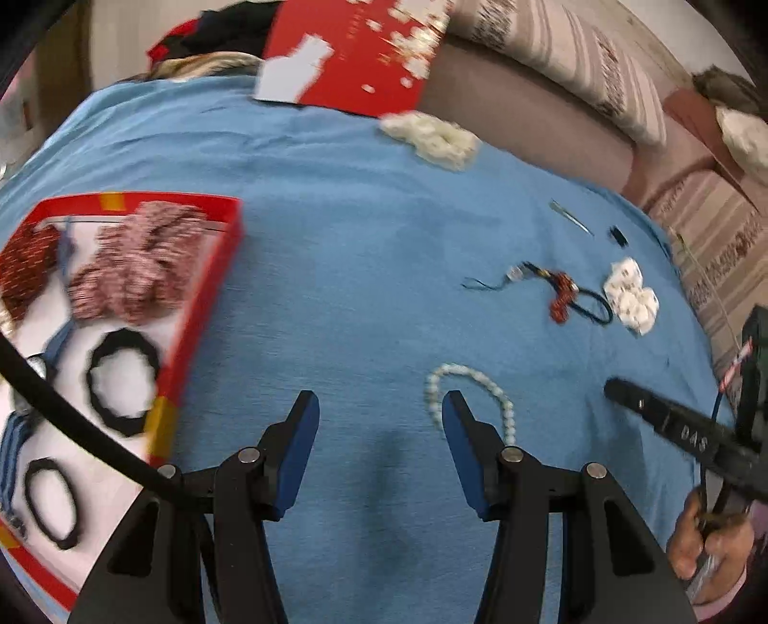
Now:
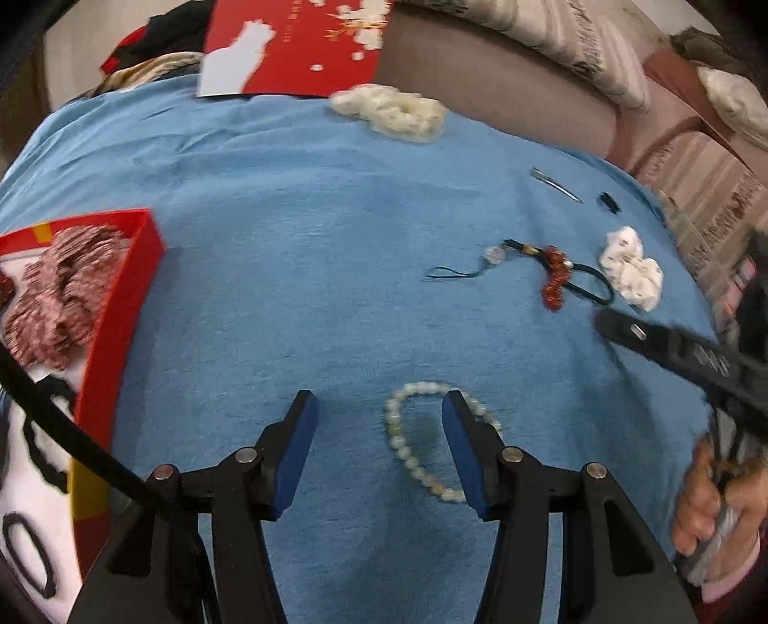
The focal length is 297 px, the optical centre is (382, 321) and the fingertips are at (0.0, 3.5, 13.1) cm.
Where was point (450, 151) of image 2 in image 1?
[482, 180]
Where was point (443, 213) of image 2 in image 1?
[474, 234]
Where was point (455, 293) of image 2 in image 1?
[481, 301]
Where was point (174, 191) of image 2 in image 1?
[245, 187]
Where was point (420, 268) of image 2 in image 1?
[453, 278]
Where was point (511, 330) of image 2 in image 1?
[525, 336]
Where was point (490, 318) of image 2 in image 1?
[508, 326]
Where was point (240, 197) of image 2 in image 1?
[307, 201]
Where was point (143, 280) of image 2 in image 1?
[227, 259]
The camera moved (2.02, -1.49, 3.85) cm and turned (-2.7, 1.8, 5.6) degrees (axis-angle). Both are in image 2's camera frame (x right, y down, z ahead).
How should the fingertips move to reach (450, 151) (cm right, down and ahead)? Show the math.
Same point in image 1: (482, 180)
Lens distortion: too large to triangulate
Depth ≈ 27.1 cm
Right of the camera ≈ 7.3 cm
Down from the camera ≈ -18.1 cm
From the fingertips = (right, down, depth) - fingertips = (7.3, -18.1, 27.1) - (0.0, 3.5, 13.1) = (7.3, -21.6, 14.0) cm
Between the fingers? no
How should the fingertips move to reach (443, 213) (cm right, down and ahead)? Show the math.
Same point in image 1: (474, 234)
Lens distortion: too large to triangulate
Depth ≈ 20.5 cm
Right of the camera ≈ 4.5 cm
Down from the camera ≈ -8.0 cm
From the fingertips = (right, down, depth) - fingertips = (4.5, -8.0, 20.5) - (0.0, 3.5, 13.1) = (4.5, -11.5, 7.4) cm
Between the fingers? no
